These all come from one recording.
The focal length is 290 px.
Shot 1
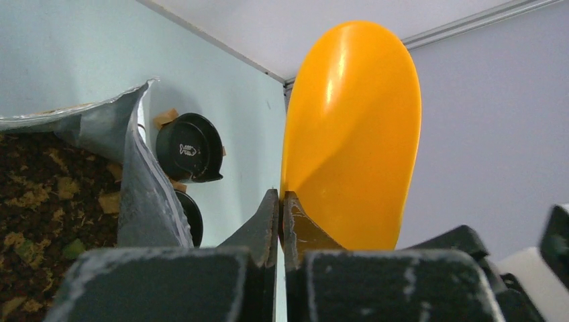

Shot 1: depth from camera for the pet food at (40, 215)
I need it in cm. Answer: 24.0 cm.
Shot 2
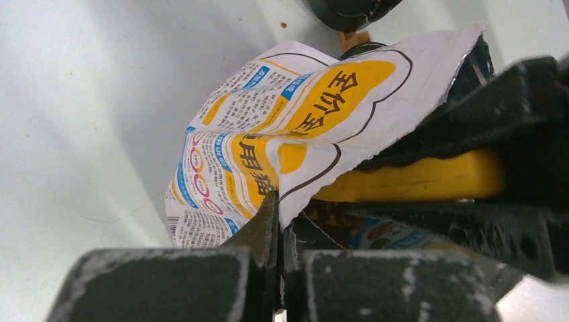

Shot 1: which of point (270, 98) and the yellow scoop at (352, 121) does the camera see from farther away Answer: Point (270, 98).
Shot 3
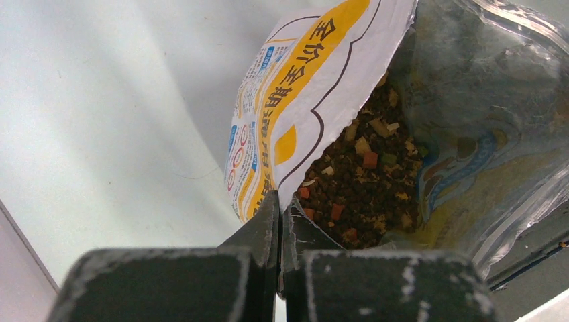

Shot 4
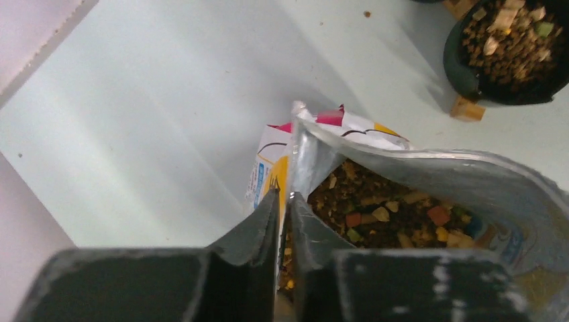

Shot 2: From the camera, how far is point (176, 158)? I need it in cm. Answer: 37.3 cm.
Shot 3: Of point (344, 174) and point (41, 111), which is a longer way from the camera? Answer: Point (41, 111).
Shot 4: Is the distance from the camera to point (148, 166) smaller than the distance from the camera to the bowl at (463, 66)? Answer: No.
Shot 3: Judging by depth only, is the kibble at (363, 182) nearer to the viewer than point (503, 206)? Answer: No.
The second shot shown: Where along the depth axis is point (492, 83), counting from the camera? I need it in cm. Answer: 10.7 cm.
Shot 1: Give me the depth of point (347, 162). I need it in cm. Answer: 14.4 cm.
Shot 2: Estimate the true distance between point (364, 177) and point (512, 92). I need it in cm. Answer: 9.7 cm.
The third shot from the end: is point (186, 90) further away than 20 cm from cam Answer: Yes.
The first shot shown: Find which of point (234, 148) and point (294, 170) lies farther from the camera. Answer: Point (234, 148).
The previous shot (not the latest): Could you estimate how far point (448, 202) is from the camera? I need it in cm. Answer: 23.6 cm.
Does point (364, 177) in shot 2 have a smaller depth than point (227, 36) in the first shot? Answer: Yes.
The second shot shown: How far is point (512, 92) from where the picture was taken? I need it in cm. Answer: 9.9 cm.
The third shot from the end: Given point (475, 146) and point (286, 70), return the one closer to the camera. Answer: Point (475, 146).
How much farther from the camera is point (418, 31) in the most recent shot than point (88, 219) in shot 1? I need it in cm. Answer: 9.5 cm.
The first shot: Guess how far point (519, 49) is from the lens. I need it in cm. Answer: 69.7 cm.
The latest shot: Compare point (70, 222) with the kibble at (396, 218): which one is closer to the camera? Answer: The kibble at (396, 218).
